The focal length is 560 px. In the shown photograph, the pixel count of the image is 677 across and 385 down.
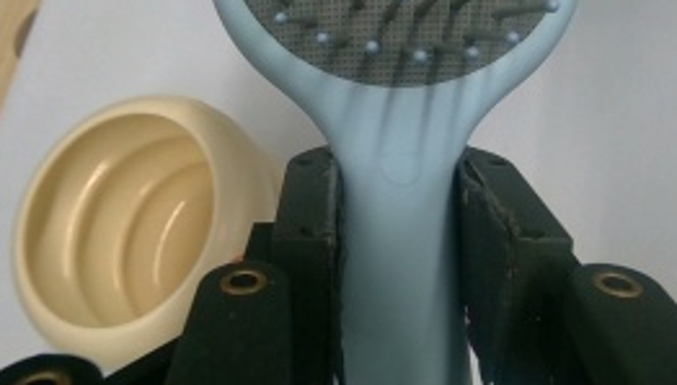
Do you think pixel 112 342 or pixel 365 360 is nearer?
pixel 365 360

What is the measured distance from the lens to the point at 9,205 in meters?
0.340

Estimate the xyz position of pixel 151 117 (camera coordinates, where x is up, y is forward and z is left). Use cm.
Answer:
(2.8, 21.0, 7.0)

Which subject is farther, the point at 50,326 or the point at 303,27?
the point at 50,326

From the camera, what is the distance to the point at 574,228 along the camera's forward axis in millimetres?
253

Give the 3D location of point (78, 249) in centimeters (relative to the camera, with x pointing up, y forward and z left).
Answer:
(-2.3, 23.3, 10.6)

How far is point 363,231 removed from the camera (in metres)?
0.082

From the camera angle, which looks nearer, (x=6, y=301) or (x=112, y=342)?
(x=112, y=342)

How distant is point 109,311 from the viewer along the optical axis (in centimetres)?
23.4

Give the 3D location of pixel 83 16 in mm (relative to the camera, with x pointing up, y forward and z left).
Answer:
(117, 367, 169)

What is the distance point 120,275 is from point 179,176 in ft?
0.167

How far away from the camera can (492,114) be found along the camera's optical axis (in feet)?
0.907

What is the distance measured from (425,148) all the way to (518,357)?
3.1cm

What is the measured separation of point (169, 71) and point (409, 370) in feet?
0.974

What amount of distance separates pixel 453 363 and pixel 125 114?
17.1 centimetres

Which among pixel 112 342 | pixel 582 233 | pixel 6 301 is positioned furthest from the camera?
pixel 6 301

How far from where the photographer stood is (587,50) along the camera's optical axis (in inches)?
10.74

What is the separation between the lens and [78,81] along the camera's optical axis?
13.89 inches

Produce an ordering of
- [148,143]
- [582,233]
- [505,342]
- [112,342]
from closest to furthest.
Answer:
[505,342] → [112,342] → [148,143] → [582,233]

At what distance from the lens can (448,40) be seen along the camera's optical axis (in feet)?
0.268

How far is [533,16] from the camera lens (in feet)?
0.274

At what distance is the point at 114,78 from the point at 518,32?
314mm
